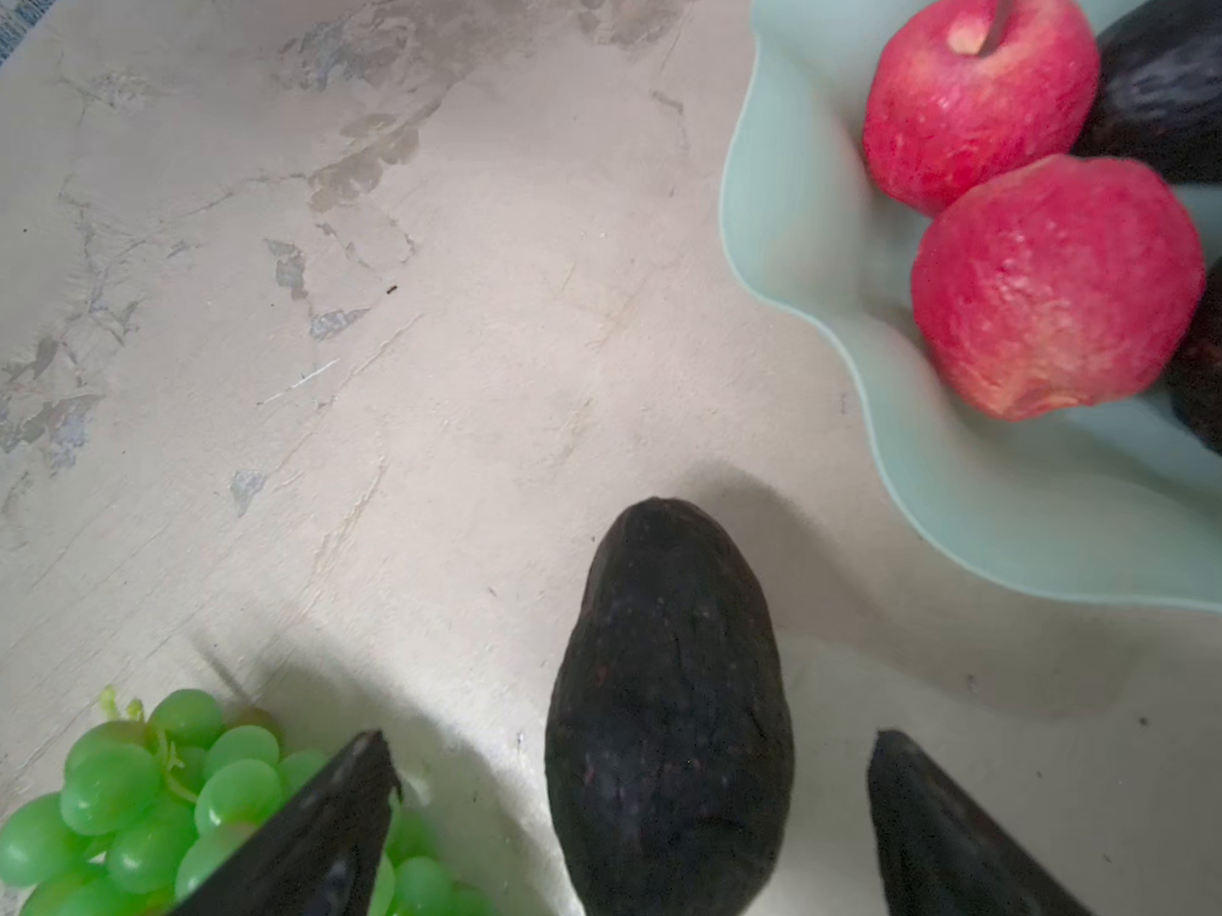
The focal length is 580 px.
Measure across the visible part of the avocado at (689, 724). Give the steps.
Real size ≈ 5.3 cm
Endpoints: (546, 742), (788, 713)
Size in pixels = √((788 - 546)² + (742 - 713)²) = 244 px
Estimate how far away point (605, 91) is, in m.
0.242
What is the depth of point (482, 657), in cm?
18.7
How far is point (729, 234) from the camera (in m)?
0.140
